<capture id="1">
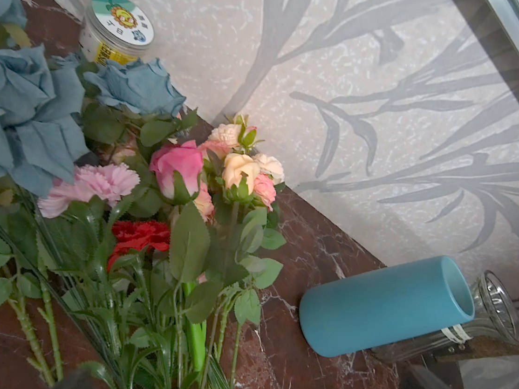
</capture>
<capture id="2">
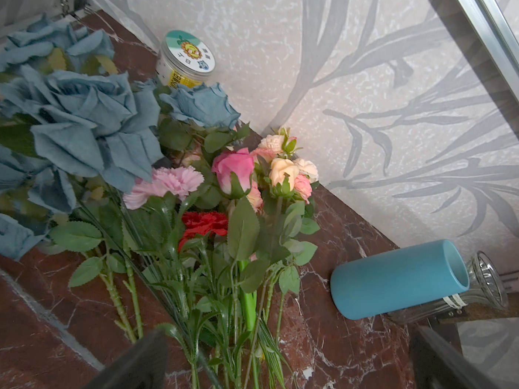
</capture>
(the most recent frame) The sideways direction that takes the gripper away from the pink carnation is right.
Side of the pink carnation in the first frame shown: left.
